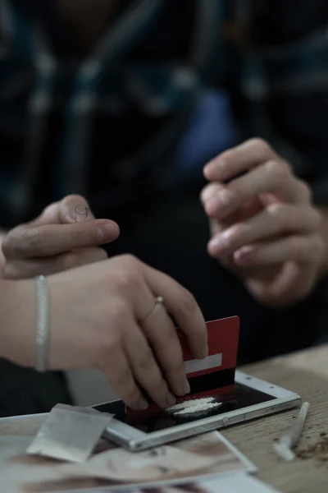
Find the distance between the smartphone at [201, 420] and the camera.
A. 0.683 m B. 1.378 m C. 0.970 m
A. 0.683 m
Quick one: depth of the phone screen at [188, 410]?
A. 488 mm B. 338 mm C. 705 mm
C. 705 mm
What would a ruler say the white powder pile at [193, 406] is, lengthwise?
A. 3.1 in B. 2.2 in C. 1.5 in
C. 1.5 in
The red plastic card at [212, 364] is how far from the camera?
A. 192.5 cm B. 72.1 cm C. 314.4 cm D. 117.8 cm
B. 72.1 cm
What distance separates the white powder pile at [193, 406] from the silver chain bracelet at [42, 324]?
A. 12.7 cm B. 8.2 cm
A. 12.7 cm
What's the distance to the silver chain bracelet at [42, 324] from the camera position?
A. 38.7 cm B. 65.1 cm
B. 65.1 cm
